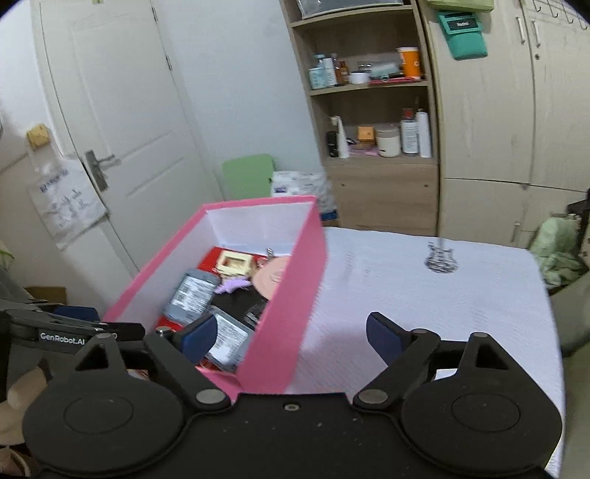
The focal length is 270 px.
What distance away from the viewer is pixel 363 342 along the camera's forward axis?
0.312m

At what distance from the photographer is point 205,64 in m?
1.269

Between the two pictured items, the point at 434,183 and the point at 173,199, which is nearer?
the point at 434,183

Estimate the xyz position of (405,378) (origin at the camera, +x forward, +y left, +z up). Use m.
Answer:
(0.063, -0.030, -0.033)

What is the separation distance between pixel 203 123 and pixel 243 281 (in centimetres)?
150.9

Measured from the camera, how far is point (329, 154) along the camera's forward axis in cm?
116.1

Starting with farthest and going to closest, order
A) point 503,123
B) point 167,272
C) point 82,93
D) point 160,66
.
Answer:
point 160,66 → point 82,93 → point 503,123 → point 167,272

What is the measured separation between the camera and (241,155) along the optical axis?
5.313 ft

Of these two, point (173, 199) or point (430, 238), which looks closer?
point (430, 238)

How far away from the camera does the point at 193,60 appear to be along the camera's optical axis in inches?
49.79

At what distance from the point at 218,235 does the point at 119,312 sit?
0.246 metres

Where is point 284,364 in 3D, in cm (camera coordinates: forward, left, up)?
(27.4, 0.7, -11.6)

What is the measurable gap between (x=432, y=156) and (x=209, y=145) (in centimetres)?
131.6

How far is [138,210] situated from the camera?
1.236m

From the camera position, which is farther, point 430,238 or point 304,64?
point 304,64

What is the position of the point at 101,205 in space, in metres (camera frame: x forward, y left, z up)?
(1.036, 0.856, 0.217)

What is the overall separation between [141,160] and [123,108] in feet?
0.993

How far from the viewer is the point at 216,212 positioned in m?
0.472

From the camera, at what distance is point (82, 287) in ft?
3.223

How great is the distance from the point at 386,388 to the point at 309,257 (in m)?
0.294

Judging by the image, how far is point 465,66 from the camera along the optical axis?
0.617 metres

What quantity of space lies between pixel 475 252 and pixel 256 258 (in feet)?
1.212

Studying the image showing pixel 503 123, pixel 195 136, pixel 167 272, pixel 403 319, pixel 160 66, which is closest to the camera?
pixel 403 319
